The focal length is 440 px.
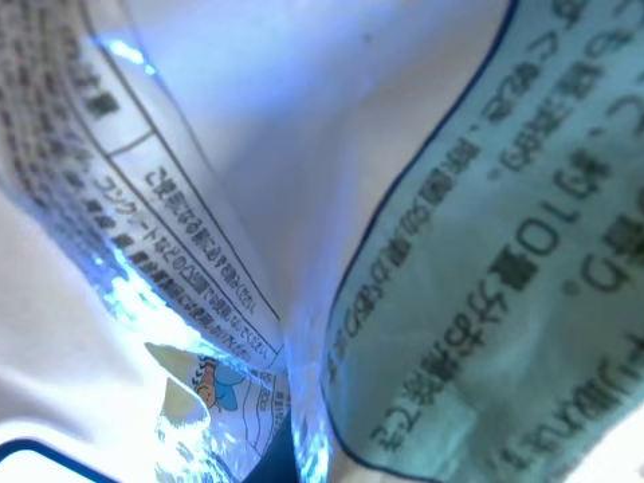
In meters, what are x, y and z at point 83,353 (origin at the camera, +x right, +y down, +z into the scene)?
(-0.125, 0.059, 0.238)

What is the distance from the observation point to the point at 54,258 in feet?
0.719

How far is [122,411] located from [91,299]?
65 millimetres

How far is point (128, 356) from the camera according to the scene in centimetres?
24.2

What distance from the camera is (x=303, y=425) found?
71 millimetres

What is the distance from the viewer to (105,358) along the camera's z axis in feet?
0.789

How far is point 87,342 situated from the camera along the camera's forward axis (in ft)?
0.776

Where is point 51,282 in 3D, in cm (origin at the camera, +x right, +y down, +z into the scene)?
(-13.3, 2.0, 22.4)

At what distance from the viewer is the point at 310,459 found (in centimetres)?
6.3

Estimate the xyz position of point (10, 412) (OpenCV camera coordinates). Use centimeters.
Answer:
(-13.3, 7.3, 19.6)

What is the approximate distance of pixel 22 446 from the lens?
19.3 cm

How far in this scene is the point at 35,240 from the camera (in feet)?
0.706

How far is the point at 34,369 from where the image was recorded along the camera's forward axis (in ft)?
0.780
